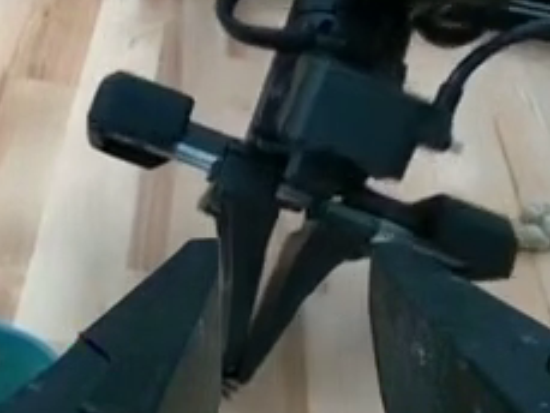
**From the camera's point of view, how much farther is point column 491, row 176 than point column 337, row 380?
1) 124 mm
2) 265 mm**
1)

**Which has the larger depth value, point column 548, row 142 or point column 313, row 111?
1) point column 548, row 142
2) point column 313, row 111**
1)

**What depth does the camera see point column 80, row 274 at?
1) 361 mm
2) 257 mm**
1)

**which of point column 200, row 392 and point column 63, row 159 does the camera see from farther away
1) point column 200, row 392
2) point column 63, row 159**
2)

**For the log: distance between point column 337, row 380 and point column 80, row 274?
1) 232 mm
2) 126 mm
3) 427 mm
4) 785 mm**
2)

